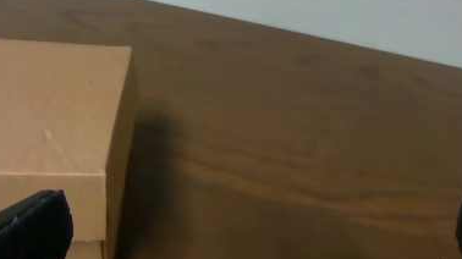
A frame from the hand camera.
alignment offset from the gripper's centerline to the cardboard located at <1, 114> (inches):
5.3 left, 1.3 down
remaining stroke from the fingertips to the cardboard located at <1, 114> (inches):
4.2
